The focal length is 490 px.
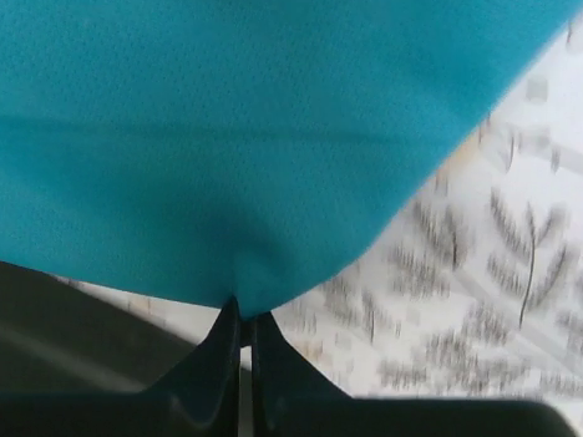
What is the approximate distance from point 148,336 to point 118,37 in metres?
0.119

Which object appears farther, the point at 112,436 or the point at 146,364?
the point at 146,364

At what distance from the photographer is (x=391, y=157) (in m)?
0.120

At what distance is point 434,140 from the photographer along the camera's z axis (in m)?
0.118

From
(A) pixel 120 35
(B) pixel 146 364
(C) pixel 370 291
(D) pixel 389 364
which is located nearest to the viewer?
(A) pixel 120 35

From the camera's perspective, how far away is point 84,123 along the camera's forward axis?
4.64 inches

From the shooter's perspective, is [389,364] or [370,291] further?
[389,364]

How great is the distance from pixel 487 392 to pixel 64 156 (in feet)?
0.528

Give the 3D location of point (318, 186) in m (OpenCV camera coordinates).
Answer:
(0.006, -0.008, 0.124)

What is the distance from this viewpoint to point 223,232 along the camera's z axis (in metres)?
0.128

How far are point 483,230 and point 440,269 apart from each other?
1.8cm

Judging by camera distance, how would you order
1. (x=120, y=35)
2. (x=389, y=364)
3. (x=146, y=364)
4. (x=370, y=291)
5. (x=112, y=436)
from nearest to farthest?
(x=112, y=436)
(x=120, y=35)
(x=370, y=291)
(x=389, y=364)
(x=146, y=364)

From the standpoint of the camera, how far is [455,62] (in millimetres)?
107

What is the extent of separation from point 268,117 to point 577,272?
96 mm

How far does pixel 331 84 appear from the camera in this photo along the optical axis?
111 millimetres

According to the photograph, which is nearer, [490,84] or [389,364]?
[490,84]

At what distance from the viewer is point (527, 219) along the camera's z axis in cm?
13.3

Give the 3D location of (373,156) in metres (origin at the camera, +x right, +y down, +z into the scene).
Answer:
(0.019, -0.015, 0.120)

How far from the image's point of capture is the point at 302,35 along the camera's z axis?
106 mm

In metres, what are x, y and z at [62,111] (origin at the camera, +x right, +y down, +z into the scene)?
(-0.056, -0.026, 0.117)

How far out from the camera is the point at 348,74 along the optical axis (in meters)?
0.110

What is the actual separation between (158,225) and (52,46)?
4.9cm

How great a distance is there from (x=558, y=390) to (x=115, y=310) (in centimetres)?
16.1
